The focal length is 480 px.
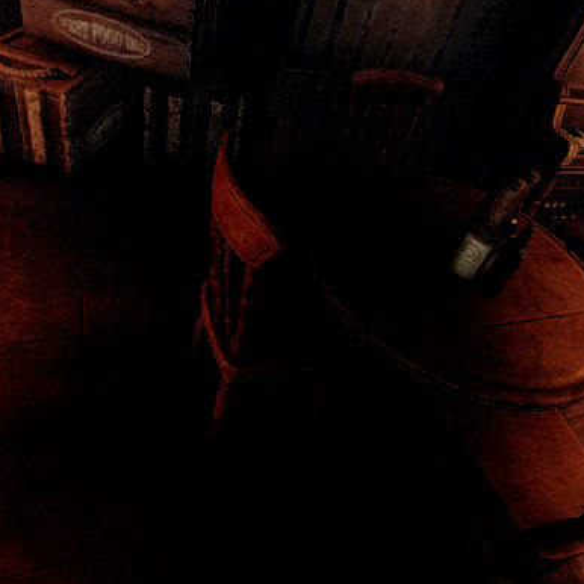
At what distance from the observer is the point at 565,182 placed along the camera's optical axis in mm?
4162

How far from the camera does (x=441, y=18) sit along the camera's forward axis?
325 centimetres

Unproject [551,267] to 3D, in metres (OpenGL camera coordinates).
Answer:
(1.22, 0.13, -2.24)

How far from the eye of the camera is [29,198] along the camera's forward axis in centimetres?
292

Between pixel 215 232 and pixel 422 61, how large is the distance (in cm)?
264

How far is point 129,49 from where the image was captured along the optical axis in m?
2.95

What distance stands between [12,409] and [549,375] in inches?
82.6

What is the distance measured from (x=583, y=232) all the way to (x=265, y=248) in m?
3.99

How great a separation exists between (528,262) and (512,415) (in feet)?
2.36

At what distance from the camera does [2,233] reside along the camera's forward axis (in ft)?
8.89

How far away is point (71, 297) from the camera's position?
2517 millimetres

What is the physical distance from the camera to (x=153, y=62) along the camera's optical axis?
298 cm

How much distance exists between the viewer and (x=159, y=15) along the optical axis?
9.12ft

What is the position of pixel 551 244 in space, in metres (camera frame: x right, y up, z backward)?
(1.30, 0.25, -2.38)

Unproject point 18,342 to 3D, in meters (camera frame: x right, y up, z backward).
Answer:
(-1.26, -0.22, -2.28)

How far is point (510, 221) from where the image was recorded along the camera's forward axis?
75.0 inches
